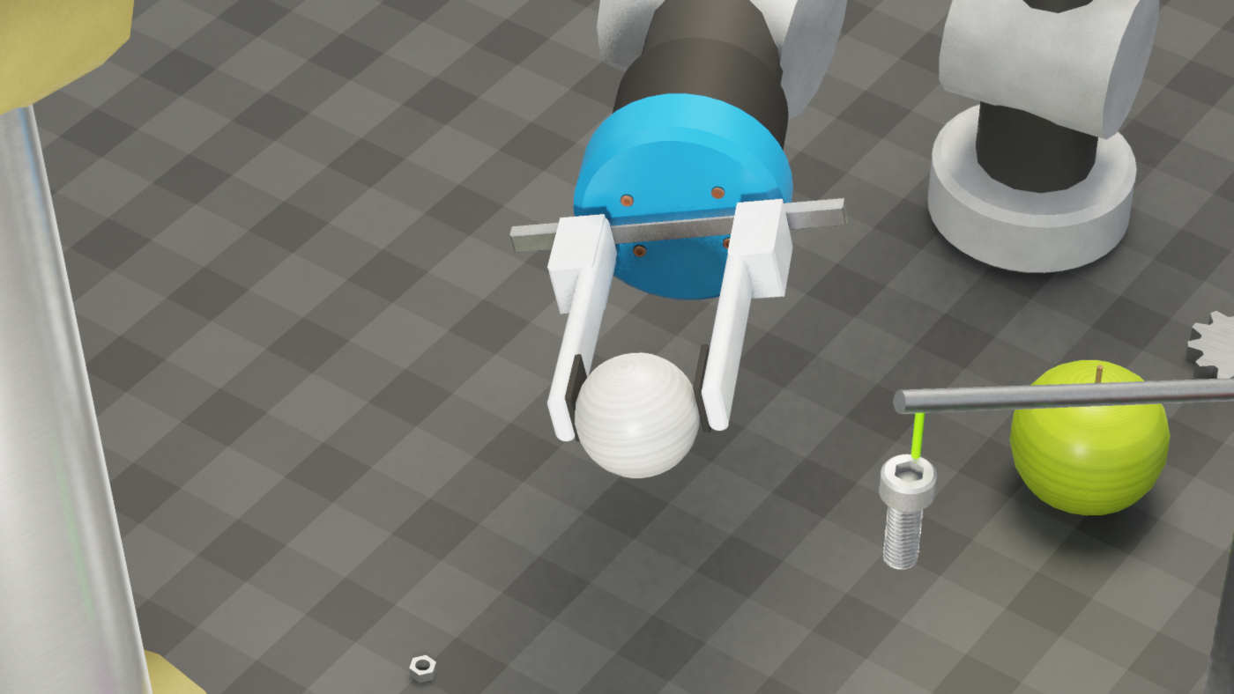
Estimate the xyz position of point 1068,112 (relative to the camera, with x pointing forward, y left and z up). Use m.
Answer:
(1.593, -0.200, 0.104)

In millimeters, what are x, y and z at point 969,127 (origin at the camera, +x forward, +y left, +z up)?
(1675, -164, 102)

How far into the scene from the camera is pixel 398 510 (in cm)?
153.2

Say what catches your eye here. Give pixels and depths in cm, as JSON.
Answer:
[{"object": "nut", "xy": [420, 664], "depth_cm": 146.4}, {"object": "bolt", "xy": [905, 506], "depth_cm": 118.8}]

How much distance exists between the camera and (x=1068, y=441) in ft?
4.91

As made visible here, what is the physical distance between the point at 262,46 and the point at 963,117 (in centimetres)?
34.9

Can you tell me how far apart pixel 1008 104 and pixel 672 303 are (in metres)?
0.18

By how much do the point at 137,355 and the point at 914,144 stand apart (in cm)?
38.8

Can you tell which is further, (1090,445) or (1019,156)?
(1019,156)

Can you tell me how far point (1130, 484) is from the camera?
4.936ft

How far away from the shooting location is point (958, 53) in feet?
5.24

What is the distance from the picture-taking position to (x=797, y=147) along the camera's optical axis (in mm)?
1717

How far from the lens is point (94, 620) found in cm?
107.3

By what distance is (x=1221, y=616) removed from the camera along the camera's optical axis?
132.1 centimetres

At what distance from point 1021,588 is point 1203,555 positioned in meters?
0.08

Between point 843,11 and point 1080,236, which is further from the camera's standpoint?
point 1080,236

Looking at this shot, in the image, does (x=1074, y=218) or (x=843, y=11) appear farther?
(x=1074, y=218)

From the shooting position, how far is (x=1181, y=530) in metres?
1.53
